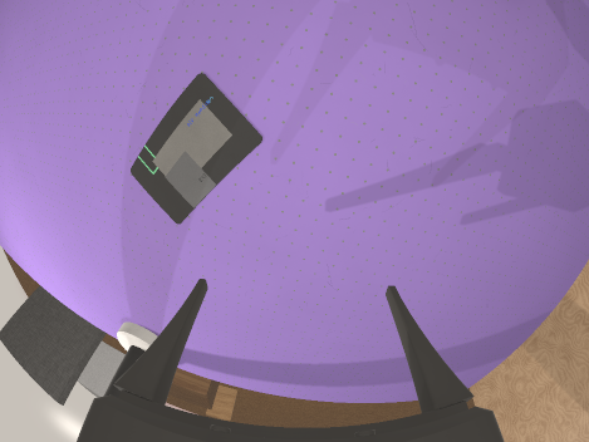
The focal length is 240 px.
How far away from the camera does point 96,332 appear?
0.864 metres

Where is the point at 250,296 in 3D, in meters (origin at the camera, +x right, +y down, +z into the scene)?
(-0.035, 0.060, 0.178)

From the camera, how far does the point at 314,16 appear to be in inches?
3.39

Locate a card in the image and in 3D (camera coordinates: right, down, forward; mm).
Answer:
(194, 148), at (-59, -41, 125)

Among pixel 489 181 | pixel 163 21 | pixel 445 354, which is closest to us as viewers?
pixel 163 21

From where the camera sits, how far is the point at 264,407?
204.6 cm

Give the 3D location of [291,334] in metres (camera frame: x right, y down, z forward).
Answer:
(-0.003, 0.103, 0.198)

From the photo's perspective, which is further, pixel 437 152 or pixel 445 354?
pixel 445 354

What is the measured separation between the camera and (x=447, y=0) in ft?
0.223

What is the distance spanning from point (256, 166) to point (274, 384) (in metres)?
0.283

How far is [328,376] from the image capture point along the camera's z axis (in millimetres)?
237

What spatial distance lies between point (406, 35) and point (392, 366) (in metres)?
0.300

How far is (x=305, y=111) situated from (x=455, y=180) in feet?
0.317

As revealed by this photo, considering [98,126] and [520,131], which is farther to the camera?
[98,126]

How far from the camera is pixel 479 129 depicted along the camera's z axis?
0.101 metres

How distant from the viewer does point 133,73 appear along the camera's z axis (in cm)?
10.4

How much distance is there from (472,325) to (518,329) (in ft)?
0.377

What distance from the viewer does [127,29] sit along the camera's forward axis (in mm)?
88
